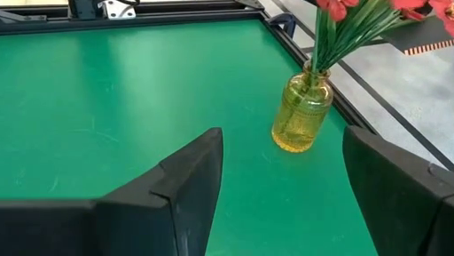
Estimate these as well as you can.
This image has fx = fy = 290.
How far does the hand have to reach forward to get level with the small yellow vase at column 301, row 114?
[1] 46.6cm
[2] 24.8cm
2
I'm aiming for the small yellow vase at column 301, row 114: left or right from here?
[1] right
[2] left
1
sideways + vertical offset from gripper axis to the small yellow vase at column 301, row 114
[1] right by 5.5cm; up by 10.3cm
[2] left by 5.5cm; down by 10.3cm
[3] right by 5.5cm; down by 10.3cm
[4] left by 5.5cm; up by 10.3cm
3
